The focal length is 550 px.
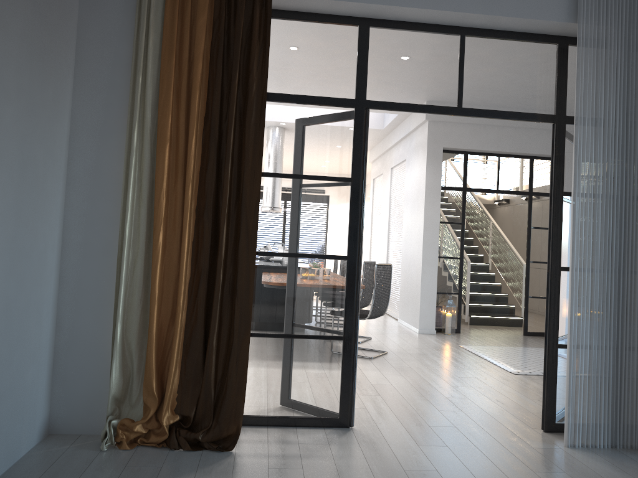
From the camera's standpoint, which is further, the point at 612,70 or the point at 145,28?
the point at 612,70

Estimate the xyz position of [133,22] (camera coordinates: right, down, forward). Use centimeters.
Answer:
(-111, -122, 332)

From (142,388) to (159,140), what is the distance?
1.44m

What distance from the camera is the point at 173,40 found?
3264 millimetres

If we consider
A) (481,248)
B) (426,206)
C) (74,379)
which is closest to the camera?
(74,379)

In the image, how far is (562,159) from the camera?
3774 millimetres

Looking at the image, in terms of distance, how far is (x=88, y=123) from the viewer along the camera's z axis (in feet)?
10.8

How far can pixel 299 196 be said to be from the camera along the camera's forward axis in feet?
11.8

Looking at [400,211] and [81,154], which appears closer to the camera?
[81,154]

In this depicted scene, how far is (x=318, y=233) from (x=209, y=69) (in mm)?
1222

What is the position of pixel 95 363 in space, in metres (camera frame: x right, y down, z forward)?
(-1.31, 0.81, 3.23)

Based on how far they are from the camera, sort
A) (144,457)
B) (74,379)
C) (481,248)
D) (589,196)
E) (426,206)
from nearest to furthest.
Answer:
1. (144,457)
2. (74,379)
3. (589,196)
4. (426,206)
5. (481,248)

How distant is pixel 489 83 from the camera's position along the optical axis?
3.76 m

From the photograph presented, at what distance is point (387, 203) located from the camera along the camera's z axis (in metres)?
10.5

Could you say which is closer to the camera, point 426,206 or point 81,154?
point 81,154

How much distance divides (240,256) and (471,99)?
190cm

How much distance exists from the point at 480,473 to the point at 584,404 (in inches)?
38.3

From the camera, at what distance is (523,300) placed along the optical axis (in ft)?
30.5

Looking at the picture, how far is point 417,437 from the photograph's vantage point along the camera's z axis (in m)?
3.46

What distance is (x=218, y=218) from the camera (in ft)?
10.7

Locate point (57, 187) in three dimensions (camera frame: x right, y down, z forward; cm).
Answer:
(-148, -21, 313)

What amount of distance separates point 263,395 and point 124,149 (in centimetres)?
176

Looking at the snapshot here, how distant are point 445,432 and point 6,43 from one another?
3.28 m
